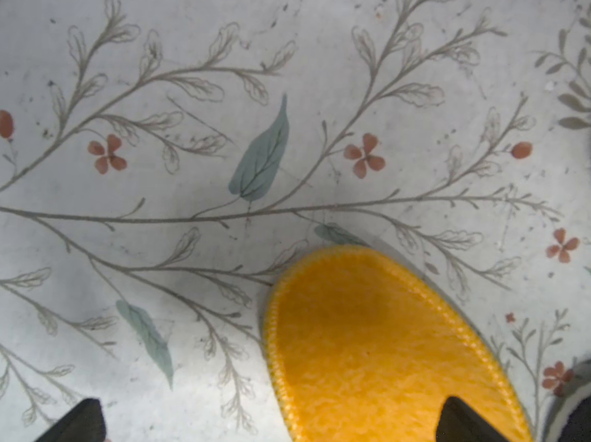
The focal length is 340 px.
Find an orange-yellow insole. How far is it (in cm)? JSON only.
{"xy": [372, 348], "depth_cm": 12.3}
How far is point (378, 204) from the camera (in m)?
0.123
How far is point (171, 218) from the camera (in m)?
0.118
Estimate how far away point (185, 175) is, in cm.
11.6
